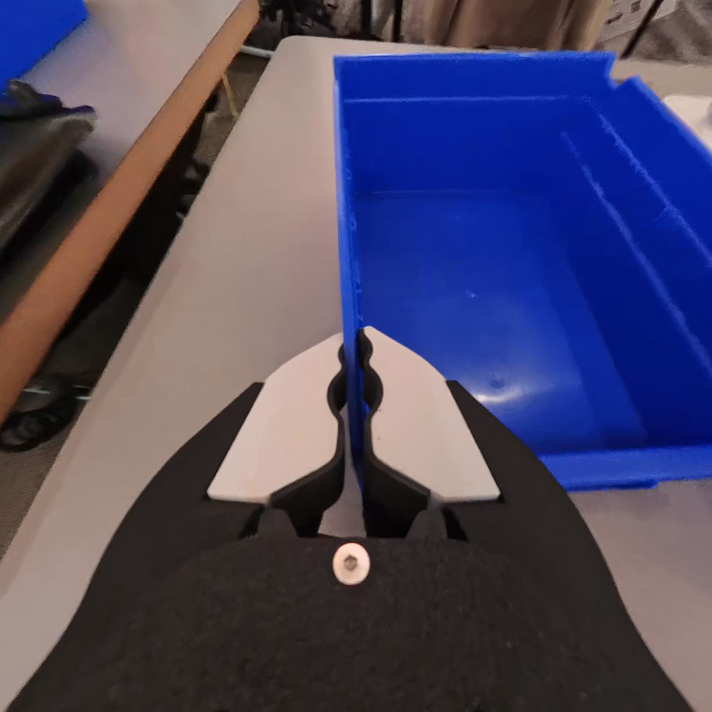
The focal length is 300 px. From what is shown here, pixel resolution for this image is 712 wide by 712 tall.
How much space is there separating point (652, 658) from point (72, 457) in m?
0.272

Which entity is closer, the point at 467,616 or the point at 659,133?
the point at 467,616

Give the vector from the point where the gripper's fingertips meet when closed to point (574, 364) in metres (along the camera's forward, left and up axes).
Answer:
(0.075, -0.161, -0.016)

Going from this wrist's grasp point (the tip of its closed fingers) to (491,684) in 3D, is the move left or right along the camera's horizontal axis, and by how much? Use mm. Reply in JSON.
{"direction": "right", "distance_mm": 18}

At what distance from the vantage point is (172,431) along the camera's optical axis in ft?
0.660

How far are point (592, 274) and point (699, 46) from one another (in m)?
3.552

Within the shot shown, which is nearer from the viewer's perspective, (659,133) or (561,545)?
(561,545)

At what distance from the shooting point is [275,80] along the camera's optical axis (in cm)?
40.3

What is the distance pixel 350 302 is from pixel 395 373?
0.045 meters

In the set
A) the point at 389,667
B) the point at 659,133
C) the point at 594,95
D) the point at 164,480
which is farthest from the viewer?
the point at 594,95

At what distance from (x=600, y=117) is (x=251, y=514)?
1.129ft

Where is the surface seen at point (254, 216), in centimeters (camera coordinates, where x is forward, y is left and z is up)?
(29.0, 9.9, 13.5)

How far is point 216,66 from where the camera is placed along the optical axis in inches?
14.06

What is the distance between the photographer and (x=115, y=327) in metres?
0.253

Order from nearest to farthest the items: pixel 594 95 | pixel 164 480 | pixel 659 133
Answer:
1. pixel 164 480
2. pixel 659 133
3. pixel 594 95

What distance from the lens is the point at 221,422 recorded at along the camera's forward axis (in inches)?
3.17

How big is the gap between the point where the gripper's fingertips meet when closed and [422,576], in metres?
0.106

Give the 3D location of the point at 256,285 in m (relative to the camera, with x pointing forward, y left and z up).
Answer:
(0.255, 0.085, 0.060)

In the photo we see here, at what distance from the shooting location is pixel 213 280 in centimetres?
25.6

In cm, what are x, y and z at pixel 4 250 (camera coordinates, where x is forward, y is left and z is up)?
(20.1, 23.7, 7.1)

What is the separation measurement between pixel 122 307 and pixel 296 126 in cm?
28.4

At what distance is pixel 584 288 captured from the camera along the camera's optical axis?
24.3 centimetres

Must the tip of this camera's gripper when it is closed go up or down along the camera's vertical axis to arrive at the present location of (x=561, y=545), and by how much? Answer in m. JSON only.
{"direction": "down", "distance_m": 0.044}

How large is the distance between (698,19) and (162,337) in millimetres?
4285

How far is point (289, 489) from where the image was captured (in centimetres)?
6.4

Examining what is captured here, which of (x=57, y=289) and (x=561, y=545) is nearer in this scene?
(x=561, y=545)

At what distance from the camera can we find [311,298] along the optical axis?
249 mm
